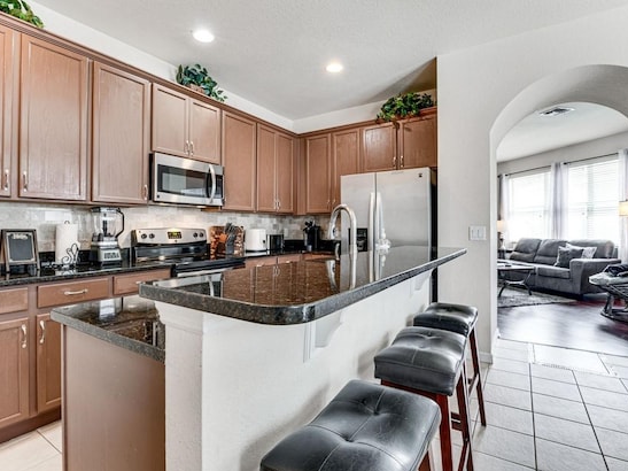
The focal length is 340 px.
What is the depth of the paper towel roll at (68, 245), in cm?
248.4
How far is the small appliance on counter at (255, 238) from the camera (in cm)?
399.8
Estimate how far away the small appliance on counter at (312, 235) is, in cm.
460.2
